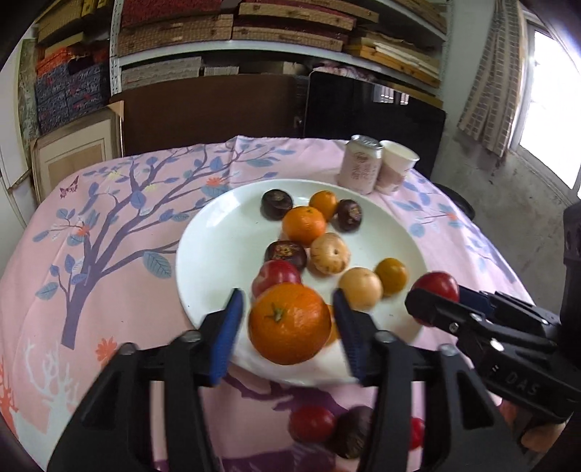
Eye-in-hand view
Depth-wise, of the pink tablecloth at 108,254 and the red fruit at 438,286, the nearer is the red fruit.
Depth-wise, of the white plate at 203,247 and the spot at 446,87, the nearer is the white plate at 203,247.
Depth-wise, of the spot at 394,77 and the large orange at 288,322, the nearer is the large orange at 288,322.
Depth-wise, of the spot at 395,395 and the spot at 217,133, the nearer is the spot at 395,395.
Depth-wise, of the spot at 128,346 and the spot at 328,115, the nearer is the spot at 128,346.
